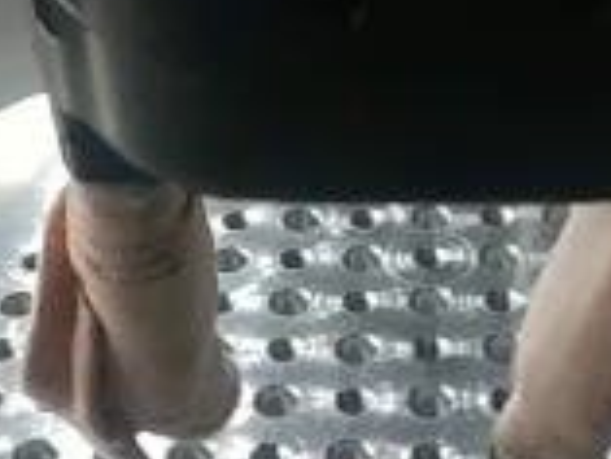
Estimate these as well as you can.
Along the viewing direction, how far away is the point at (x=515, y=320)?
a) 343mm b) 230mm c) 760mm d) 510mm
b
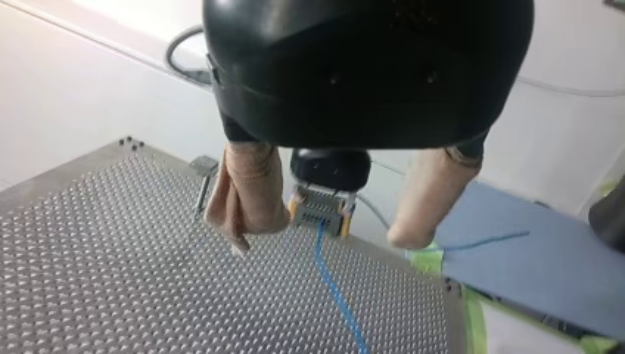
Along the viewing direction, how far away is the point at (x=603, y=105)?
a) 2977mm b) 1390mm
b
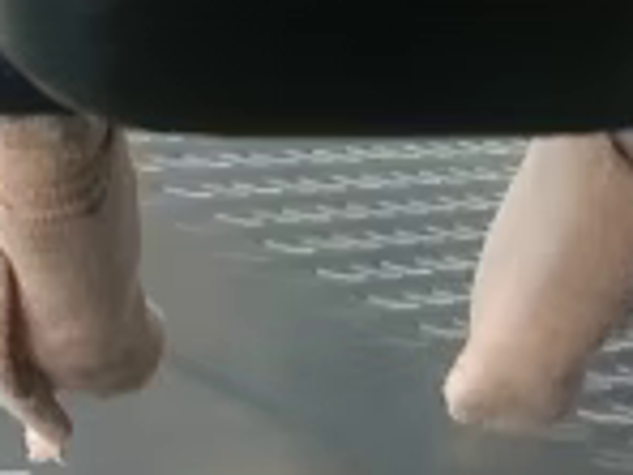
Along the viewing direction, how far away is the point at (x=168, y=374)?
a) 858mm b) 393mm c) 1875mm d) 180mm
b
